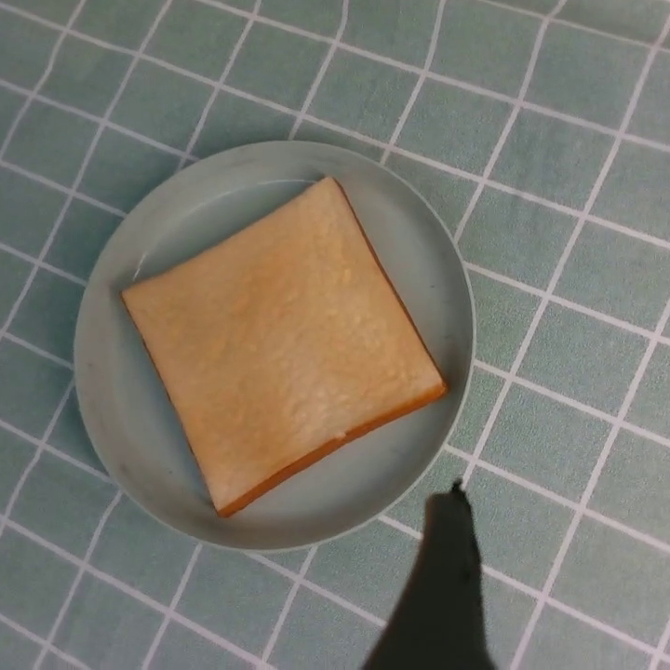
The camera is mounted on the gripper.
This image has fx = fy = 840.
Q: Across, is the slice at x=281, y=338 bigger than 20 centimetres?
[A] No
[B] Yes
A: [A] No
